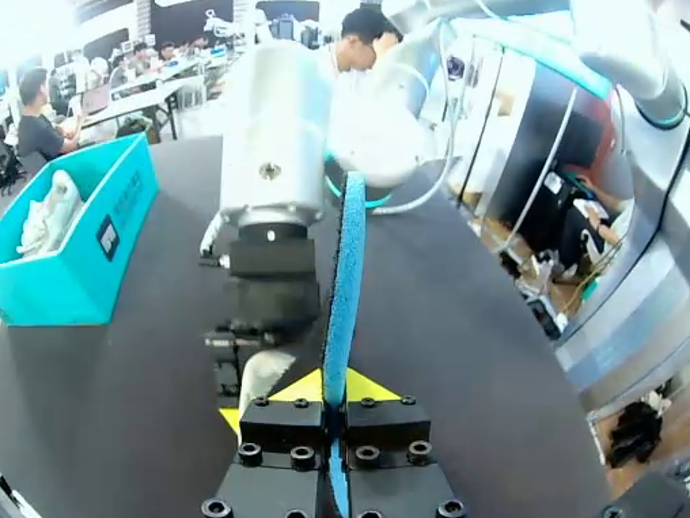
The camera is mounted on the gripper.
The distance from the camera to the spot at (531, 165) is 60.7 inches.
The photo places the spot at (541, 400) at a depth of 11.5 inches.
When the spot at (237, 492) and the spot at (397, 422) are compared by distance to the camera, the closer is the spot at (237, 492).
